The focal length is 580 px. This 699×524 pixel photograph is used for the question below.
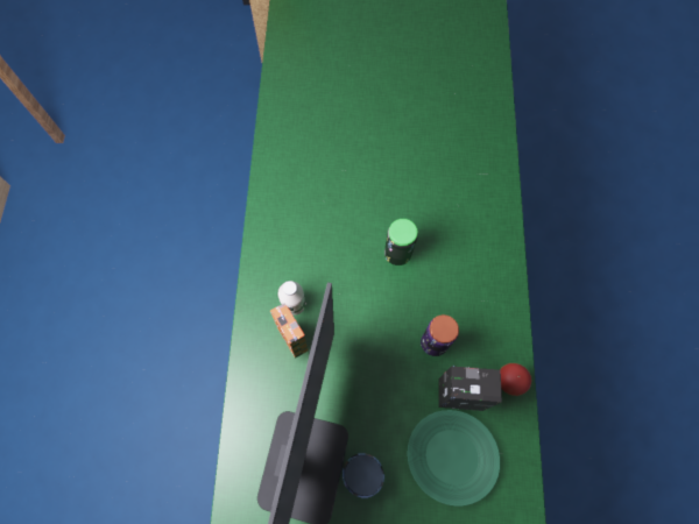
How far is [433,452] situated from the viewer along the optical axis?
132.9cm

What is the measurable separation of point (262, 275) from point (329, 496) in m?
0.549

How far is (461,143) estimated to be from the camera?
5.290 ft

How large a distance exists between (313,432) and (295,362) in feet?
0.555

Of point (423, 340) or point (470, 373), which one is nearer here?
point (470, 373)

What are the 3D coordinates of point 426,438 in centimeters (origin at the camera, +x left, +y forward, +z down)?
(-17.2, 133.6, 39.9)

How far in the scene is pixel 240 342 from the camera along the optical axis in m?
1.411

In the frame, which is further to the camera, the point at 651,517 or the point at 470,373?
the point at 651,517

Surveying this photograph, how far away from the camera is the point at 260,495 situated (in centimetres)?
128.2

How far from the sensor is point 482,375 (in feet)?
4.021

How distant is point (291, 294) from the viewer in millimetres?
1320

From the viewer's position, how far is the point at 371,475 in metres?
1.215

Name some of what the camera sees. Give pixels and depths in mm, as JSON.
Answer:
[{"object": "monitor", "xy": [319, 451], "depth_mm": 1318}, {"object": "plate", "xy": [453, 458], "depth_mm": 1326}, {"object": "jar", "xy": [401, 241], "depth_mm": 1351}]

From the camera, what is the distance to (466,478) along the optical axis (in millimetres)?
1313

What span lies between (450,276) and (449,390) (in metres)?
0.337

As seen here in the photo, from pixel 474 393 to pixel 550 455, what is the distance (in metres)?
0.898

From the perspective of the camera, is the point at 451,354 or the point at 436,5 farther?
the point at 436,5

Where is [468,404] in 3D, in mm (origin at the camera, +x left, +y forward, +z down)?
(-254, 1281, 307)
